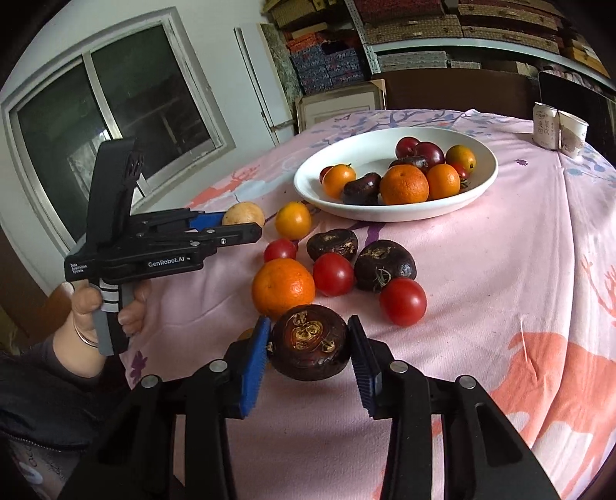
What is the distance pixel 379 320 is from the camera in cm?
14.7

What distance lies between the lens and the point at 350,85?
109.8cm

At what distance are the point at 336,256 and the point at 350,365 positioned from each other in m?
0.077

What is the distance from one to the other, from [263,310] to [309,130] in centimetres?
62.5

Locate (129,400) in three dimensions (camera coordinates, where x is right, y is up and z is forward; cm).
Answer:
(-5.9, -4.5, 5.0)

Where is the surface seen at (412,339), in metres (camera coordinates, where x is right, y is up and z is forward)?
(0.062, -0.046, 0.128)

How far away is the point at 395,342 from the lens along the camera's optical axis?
13.0 centimetres

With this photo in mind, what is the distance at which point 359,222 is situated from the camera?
0.231 meters

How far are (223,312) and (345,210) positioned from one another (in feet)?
0.458

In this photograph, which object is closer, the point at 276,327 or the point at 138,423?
the point at 138,423

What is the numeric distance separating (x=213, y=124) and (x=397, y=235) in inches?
57.95

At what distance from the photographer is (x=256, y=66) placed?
3.708ft

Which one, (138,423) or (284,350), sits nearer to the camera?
(138,423)

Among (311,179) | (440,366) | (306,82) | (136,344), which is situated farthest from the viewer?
(306,82)

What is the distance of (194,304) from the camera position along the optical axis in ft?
0.704

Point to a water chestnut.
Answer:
(308,342)

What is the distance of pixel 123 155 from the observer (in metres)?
0.109

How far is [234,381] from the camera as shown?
0.072 meters
